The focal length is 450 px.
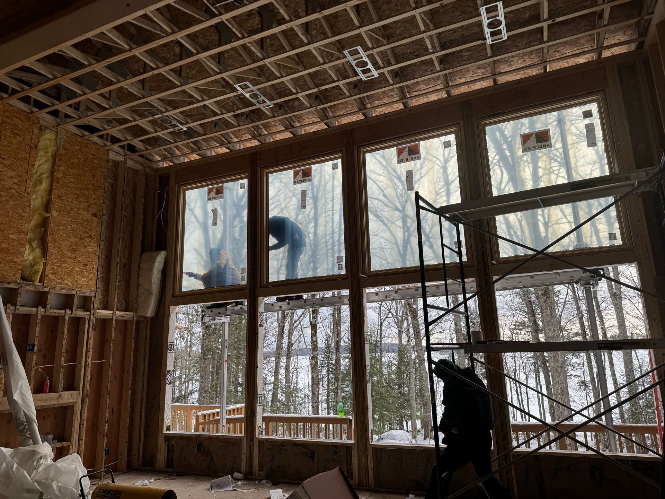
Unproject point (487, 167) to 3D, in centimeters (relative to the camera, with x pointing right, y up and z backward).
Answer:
(183, 97, -534)

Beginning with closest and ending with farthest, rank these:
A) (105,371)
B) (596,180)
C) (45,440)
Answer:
(596,180), (45,440), (105,371)

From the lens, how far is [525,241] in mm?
5008

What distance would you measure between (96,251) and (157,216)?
1.13 metres

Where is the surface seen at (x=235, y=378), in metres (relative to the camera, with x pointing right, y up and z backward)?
(-2.43, -3.22, -11.34)

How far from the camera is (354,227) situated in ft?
19.0

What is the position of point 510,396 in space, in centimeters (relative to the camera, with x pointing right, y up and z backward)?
(310, -255, -788)

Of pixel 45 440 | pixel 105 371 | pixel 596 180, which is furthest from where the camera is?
pixel 105 371

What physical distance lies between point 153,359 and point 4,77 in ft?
13.2

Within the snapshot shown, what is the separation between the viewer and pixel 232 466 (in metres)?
5.82

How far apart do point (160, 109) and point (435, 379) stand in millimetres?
6662

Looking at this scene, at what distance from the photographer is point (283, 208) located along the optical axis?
640 cm

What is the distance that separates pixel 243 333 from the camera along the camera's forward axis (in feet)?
38.6

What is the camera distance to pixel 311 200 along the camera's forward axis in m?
6.24

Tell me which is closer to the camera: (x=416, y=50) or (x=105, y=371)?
(x=416, y=50)

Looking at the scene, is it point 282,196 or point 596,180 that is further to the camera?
point 282,196

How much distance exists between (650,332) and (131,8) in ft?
16.5

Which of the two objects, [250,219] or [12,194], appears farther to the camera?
[250,219]

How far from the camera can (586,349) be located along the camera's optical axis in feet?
10.4

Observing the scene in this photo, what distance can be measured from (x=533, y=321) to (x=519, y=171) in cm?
422

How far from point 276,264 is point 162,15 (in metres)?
3.22

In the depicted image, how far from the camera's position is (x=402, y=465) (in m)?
5.03

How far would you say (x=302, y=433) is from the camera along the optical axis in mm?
8094
